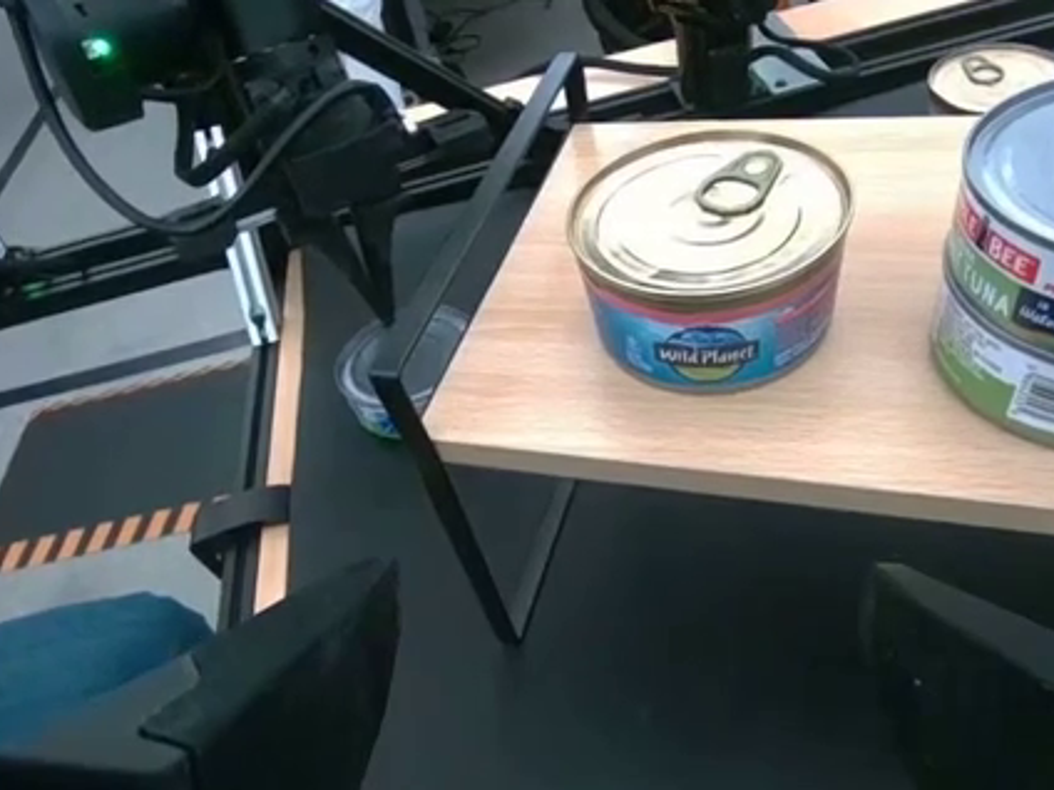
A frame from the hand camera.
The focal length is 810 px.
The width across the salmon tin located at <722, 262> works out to 7.7 centimeters.
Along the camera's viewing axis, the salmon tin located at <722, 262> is 23.0 centimeters out.
